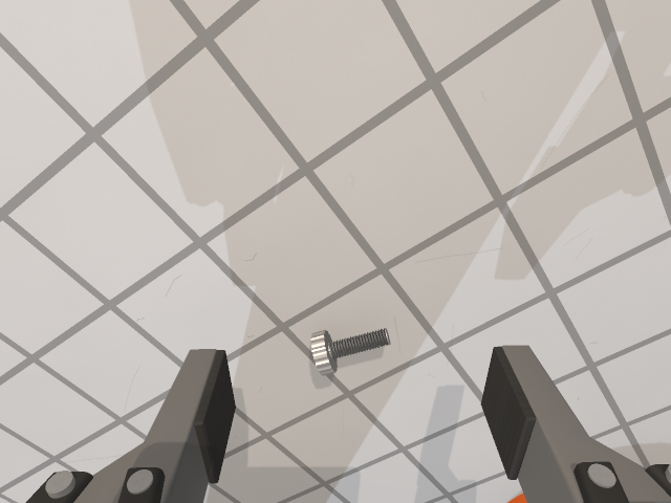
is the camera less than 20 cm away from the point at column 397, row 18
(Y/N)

Y

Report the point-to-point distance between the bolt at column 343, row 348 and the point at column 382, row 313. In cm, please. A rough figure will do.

2

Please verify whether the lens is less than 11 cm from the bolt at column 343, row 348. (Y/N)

N

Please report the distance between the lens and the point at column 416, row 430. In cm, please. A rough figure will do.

18

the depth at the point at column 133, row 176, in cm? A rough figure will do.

12

